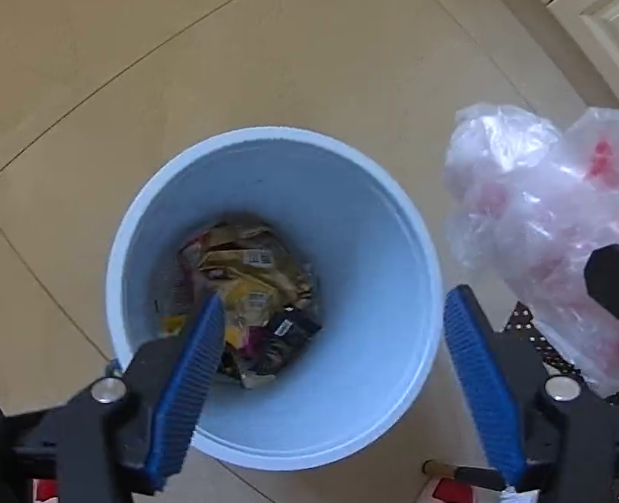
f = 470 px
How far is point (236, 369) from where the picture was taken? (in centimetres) Roughly 47.3 centimetres.
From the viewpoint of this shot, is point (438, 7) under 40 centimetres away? no
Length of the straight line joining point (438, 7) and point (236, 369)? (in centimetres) 68.8 centimetres or so.
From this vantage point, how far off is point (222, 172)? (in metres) I'd estimate 0.369 metres.
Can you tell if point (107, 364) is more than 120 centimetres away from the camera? no
